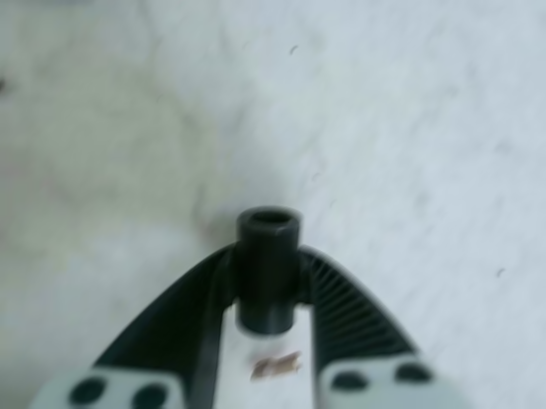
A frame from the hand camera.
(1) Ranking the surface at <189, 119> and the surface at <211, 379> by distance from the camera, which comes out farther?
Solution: In terms of distance to the camera, between the surface at <189, 119> and the surface at <211, 379> the larger belongs to the surface at <189, 119>.
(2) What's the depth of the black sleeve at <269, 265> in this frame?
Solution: Looking through the camera, the black sleeve at <269, 265> is about 11.3 centimetres away.
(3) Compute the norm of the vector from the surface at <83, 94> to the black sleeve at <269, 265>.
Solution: The surface at <83, 94> and the black sleeve at <269, 265> are 8.1 centimetres apart.
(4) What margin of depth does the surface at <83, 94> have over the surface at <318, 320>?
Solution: The camera's distance to the surface at <83, 94> is greater than its distance to the surface at <318, 320> by 3.0 centimetres.
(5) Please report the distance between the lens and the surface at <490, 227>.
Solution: The surface at <490, 227> is at a depth of 13.9 centimetres.
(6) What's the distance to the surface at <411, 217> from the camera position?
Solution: Measured from the camera, the surface at <411, 217> is 13.8 centimetres away.
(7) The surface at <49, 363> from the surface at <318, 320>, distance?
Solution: Taking depth into account, the surface at <49, 363> and the surface at <318, 320> are 12.3 centimetres apart.
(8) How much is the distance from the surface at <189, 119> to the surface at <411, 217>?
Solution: In the real scene, the surface at <189, 119> and the surface at <411, 217> are separated by 8.4 centimetres, point to point.
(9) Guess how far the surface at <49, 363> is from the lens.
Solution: Looking through the camera, the surface at <49, 363> is about 15.4 centimetres away.
